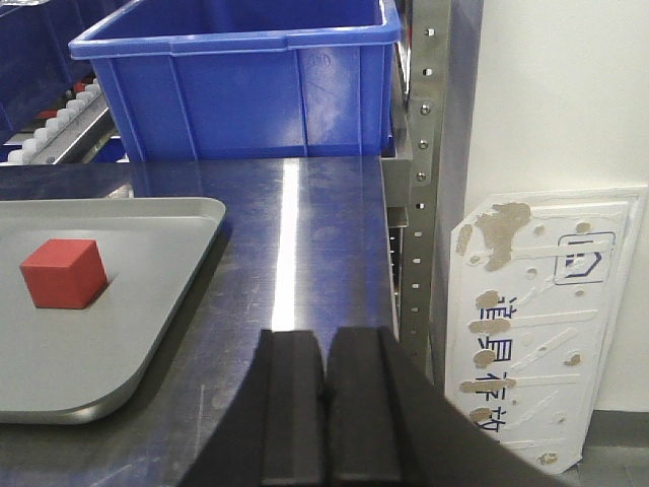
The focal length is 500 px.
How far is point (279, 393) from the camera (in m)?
0.090
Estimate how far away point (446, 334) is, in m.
0.945
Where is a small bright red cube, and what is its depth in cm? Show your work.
Location: (64, 272)
Edge pixels: (63, 238), (63, 308)
Size in the image = 308 − 238 = 70 px
Physical size ≈ 4.9 cm
Distance from the camera = focal length × physical size ÷ size in the image = 500 × 4.9 ÷ 70 = 35.0 cm
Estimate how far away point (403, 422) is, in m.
0.080
